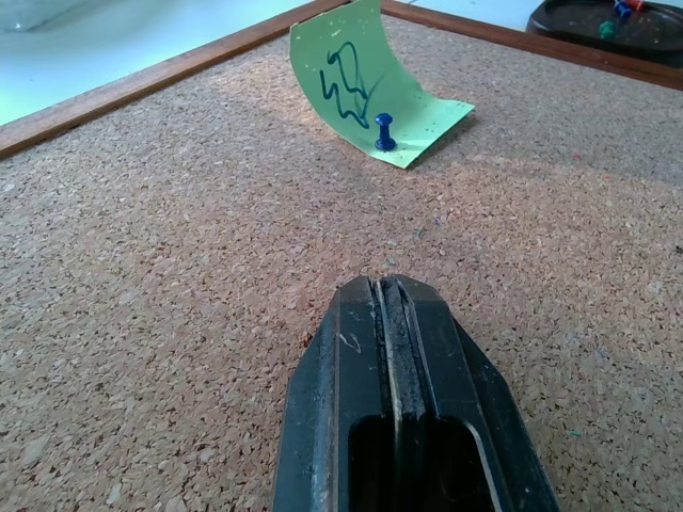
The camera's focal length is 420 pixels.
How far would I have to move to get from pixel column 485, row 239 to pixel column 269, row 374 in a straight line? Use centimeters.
About 7.5 centimeters.

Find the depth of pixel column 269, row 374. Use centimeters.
It's 9.7 centimeters away.

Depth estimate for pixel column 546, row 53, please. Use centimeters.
Depth: 21.6 centimeters.

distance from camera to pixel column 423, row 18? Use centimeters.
Approximately 24.7 centimeters.

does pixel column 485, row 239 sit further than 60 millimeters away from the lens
Yes

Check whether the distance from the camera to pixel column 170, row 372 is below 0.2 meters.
Yes

